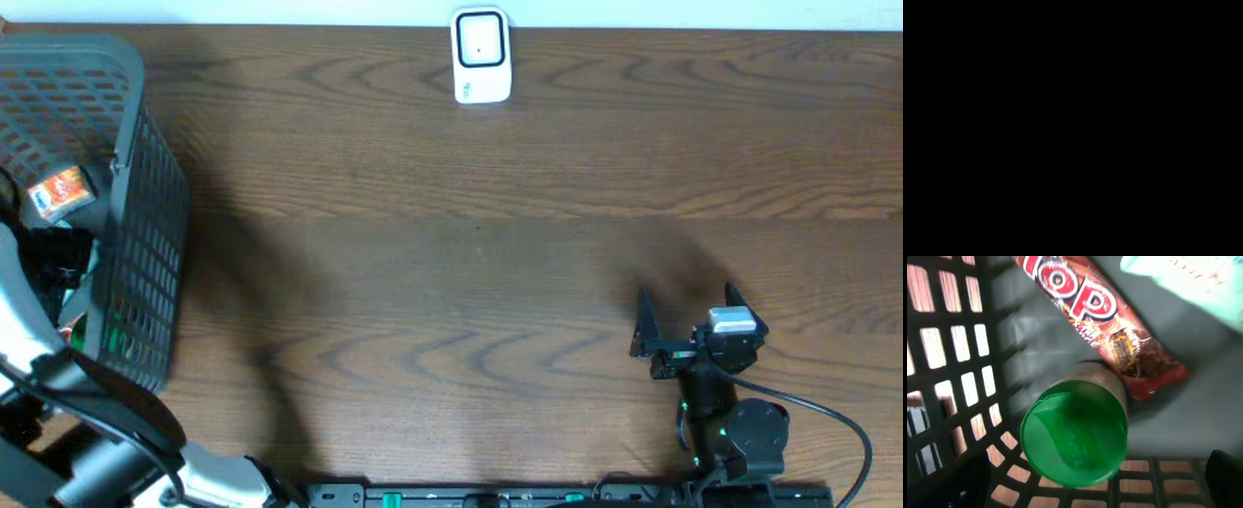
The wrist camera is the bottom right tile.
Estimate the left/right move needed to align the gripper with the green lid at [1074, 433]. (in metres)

left by 0.012m

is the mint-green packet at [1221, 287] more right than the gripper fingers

yes

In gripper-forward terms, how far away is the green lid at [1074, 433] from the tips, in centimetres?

about 3.7cm

